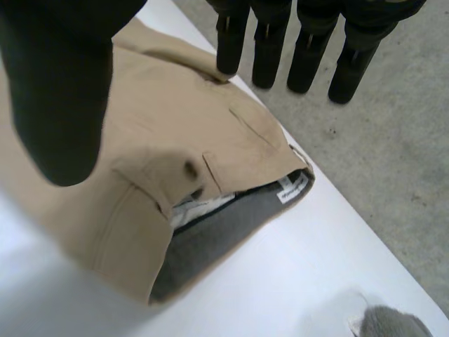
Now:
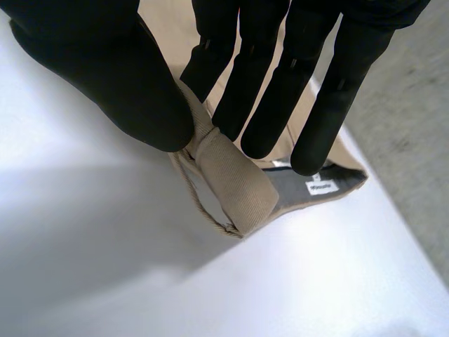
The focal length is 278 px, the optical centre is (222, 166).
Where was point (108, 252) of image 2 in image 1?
[70, 296]
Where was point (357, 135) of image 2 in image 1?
[293, 130]
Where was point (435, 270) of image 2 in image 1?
[377, 236]
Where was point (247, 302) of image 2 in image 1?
[205, 308]
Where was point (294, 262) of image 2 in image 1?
[244, 262]
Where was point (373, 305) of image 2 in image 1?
[322, 281]
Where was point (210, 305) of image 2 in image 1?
[171, 318]
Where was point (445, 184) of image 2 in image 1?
[371, 161]
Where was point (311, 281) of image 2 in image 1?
[262, 274]
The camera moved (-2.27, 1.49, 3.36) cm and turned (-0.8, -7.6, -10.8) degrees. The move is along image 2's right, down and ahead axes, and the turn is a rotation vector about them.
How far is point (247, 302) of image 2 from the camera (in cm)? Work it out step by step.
Same point in image 1: (205, 308)
Lens distortion: small
Without the rotation = (205, 308) rotated by (0.8, 7.6, 10.8) degrees = (216, 300)
Parallax in x = 216 − 247 = -31 px
Pixels from centre = 216 − 222 = -6 px
Depth = (focal length × move right − pixels from centre × move ahead) / parallax = (278 × (-2.27) − (-6) × 3.36) / (-31) = (-631.06 − (-20.16)) / (-31) = -610.9 / (-31) = 19.7 cm
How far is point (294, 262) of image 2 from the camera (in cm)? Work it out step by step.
Same point in image 1: (244, 262)
Lens distortion: small
Without the rotation = (244, 262) rotated by (0.8, 7.6, 10.8) degrees = (263, 265)
Parallax in x = 263 − 294 = -31 px
Pixels from centre = 263 − 222 = 41 px
Depth = (focal length × move right − pixels from centre × move ahead) / parallax = (278 × (-2.27) − 41 × 3.36) / (-31) = (-631.06 − 137.76) / (-31) = -768.82 / (-31) = 24.8 cm
